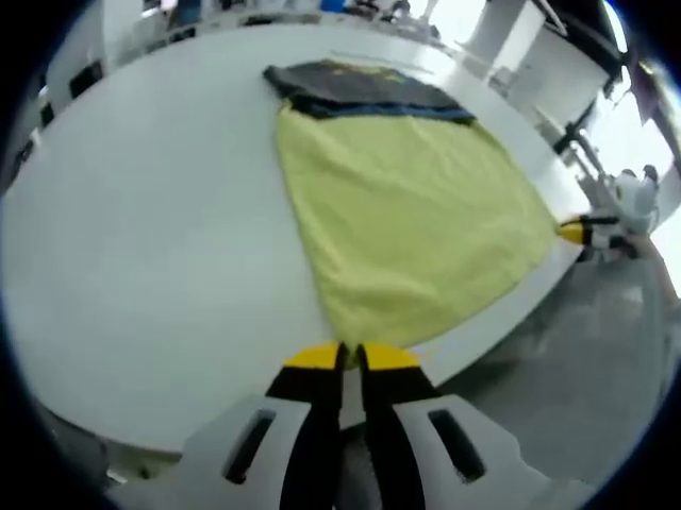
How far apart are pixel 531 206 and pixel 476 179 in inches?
4.47

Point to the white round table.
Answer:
[138, 234]

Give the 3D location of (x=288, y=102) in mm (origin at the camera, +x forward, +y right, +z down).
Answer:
(199, -64, -157)

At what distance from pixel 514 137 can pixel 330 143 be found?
0.467 meters

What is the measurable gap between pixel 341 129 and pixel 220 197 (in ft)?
0.445

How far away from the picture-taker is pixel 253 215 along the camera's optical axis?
0.149 meters

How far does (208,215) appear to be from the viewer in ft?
0.460

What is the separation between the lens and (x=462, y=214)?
19.1 cm

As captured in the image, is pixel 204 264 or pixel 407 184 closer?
pixel 204 264

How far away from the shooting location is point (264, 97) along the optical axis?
222 mm

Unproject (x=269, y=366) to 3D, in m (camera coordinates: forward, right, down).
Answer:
(0.109, -0.044, 0.065)

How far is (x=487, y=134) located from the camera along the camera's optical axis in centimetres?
29.4

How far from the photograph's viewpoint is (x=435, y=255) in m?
0.162

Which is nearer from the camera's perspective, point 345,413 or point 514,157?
point 345,413

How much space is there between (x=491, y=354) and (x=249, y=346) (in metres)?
0.177

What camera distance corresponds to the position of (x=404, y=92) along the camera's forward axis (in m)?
0.292

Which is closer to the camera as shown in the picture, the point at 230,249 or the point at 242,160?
the point at 230,249

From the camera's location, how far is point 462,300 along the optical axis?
0.494 feet

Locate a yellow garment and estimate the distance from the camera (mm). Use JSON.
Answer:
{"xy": [415, 213], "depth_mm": 177}
